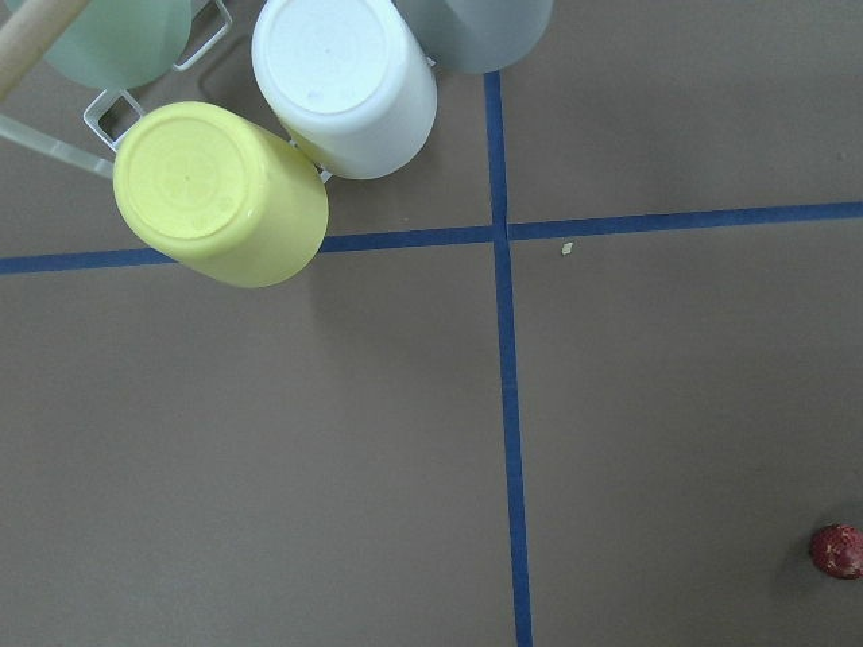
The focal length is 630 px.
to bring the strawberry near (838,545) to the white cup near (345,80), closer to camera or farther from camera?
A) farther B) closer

B

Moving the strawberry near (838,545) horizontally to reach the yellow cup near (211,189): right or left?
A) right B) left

B

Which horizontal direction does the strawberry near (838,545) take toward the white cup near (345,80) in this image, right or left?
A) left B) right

A

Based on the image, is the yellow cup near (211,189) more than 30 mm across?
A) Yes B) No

A

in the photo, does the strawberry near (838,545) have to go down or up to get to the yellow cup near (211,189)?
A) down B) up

B

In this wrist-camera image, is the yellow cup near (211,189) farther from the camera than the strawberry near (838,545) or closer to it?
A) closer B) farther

A

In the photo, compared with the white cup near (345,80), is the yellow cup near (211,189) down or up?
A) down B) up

A

